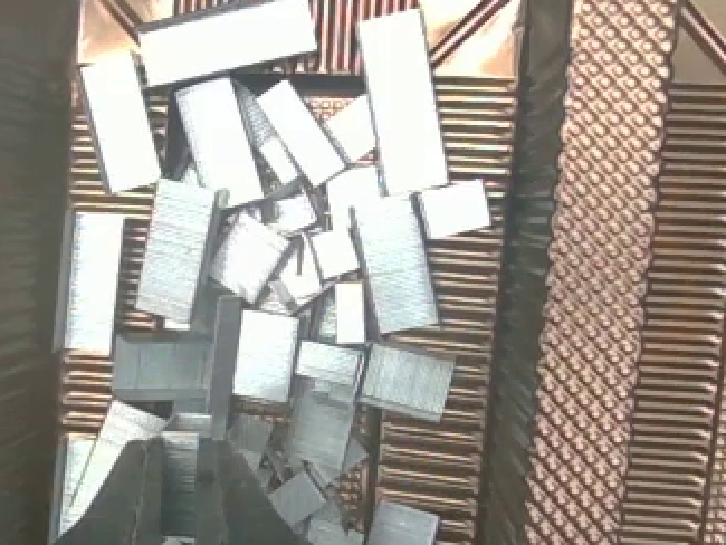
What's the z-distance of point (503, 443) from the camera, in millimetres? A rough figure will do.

Roughly 180 millimeters.

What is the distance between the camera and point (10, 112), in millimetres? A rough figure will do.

It's about 171 millimeters away.

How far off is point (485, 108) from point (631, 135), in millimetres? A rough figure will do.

Roughly 46 millimeters in a straight line.

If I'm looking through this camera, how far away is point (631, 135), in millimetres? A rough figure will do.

152 millimeters, roughly.

